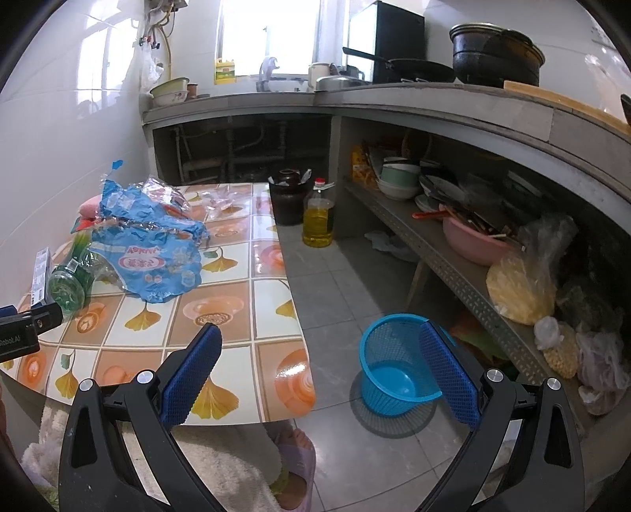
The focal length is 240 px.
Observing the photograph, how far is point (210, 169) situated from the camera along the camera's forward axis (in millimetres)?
1562

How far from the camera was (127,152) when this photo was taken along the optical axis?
74.8cm

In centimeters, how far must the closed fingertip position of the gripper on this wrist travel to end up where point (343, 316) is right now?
78.5

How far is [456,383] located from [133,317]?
0.33 m

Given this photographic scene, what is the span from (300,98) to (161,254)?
45.08 inches

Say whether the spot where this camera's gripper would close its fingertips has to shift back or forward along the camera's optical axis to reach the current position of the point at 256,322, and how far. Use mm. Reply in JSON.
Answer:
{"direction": "forward", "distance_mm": 116}

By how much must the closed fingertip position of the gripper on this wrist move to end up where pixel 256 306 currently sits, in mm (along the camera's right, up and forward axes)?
(-76, -18, 135)

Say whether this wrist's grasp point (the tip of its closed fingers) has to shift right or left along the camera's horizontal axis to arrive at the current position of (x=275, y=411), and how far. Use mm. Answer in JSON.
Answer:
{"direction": "left", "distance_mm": 41}

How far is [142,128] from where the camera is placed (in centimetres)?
86.5

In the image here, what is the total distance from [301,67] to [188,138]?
988 millimetres

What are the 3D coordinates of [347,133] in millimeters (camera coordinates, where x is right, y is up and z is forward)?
(116, 579, 1015)

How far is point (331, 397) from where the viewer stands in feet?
2.03

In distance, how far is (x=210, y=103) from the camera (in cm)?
94.2

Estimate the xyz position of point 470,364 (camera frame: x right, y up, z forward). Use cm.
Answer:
(5.4, -3.9, 7.1)

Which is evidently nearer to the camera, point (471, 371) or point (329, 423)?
point (471, 371)

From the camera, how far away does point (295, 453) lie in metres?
0.43

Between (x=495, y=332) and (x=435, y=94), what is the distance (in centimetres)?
52.1

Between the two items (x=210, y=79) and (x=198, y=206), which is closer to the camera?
(x=198, y=206)

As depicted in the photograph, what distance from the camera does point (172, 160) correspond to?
1295mm

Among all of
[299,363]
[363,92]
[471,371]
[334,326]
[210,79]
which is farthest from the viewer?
[210,79]

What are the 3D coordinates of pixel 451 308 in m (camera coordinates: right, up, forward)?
(0.531, -0.204, 0.886)

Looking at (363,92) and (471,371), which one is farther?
(363,92)

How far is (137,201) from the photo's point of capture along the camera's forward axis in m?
0.31

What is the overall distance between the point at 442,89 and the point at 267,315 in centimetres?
50.9

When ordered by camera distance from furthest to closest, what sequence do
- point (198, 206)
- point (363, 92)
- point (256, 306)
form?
point (363, 92), point (198, 206), point (256, 306)

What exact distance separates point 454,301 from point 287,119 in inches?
53.83

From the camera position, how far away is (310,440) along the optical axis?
0.49m
